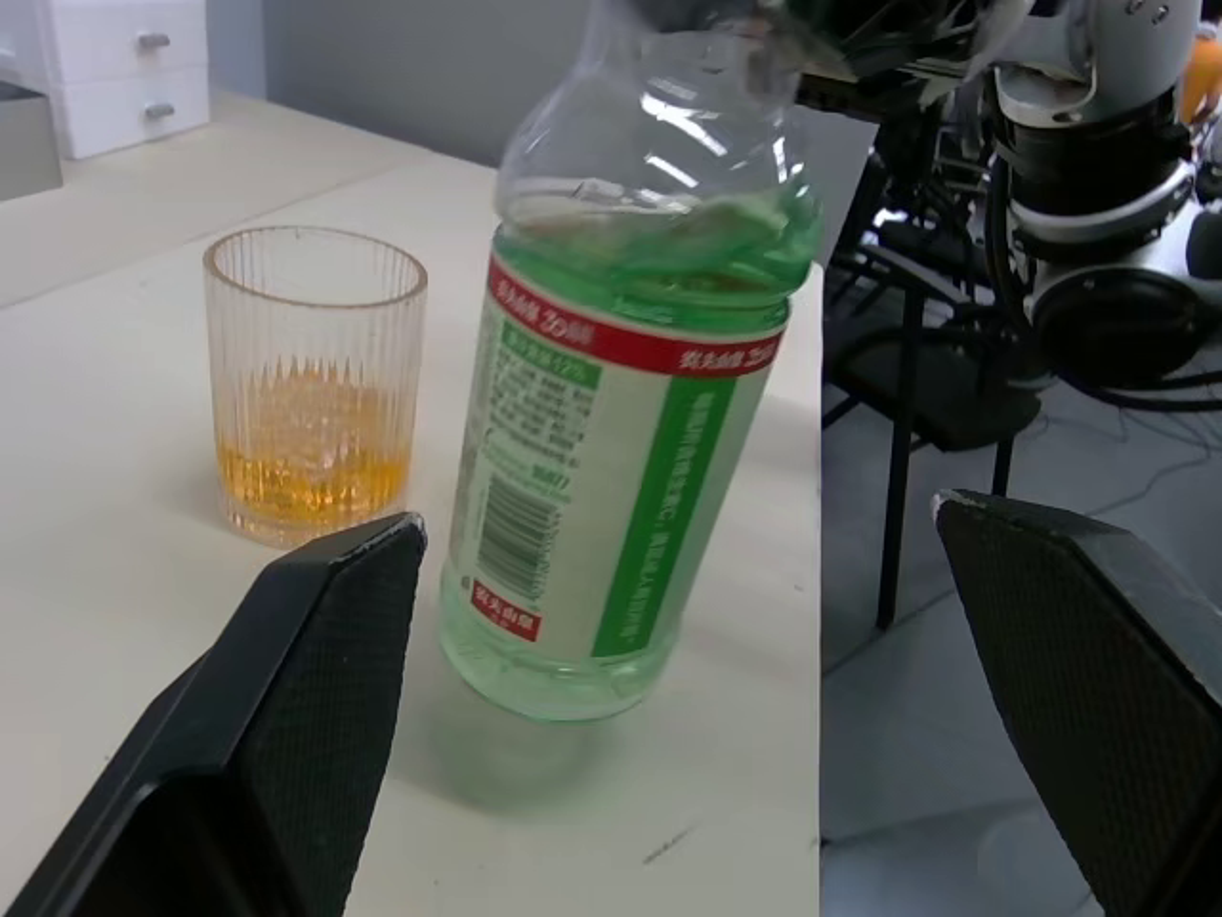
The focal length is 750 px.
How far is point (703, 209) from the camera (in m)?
0.134
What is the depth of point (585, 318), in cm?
14.2
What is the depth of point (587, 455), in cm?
15.5
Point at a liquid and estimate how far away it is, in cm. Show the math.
Position in the image: (333, 486)
Edges: (222, 473), (406, 429)
Apparent span = sqrt((406 - 222)^2 + (473 - 429)^2) = 189 px
Physical span: about 6.2 cm
Distance from the camera = focal length * physical span / apparent span = 750 * 6.2 / 189 = 24.6 cm
